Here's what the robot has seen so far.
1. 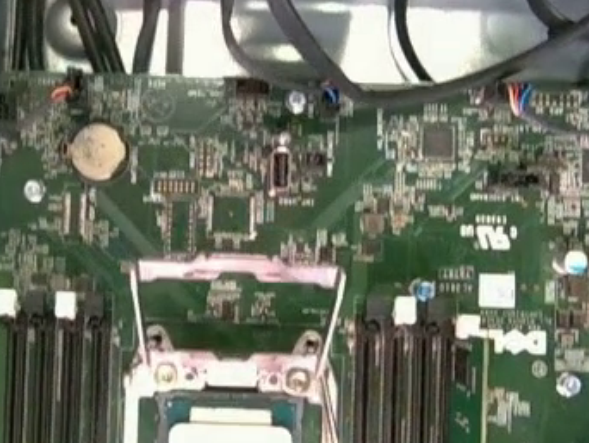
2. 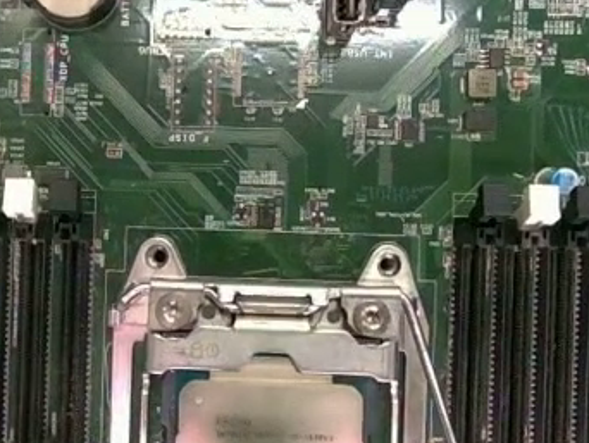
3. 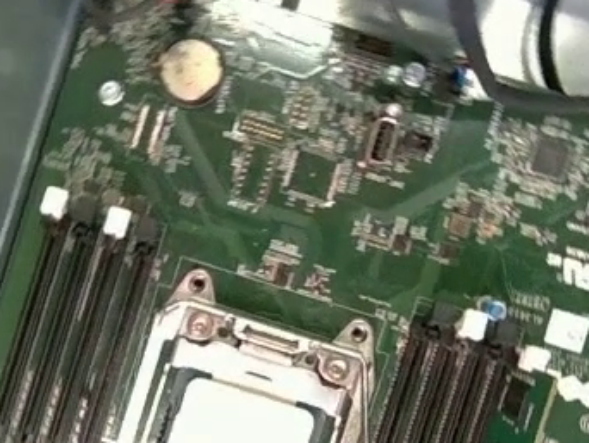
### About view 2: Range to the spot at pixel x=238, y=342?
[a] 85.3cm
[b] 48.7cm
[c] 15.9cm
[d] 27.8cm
c

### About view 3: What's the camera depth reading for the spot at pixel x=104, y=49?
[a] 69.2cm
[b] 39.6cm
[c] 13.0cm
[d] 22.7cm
d

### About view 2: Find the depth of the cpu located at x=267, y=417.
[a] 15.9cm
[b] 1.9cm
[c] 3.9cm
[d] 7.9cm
a

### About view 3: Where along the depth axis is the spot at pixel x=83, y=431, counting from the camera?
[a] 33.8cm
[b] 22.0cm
b

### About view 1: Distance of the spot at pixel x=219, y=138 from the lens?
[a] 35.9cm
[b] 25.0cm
b

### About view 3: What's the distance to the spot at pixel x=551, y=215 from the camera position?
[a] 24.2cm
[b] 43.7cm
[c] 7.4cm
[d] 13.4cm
a

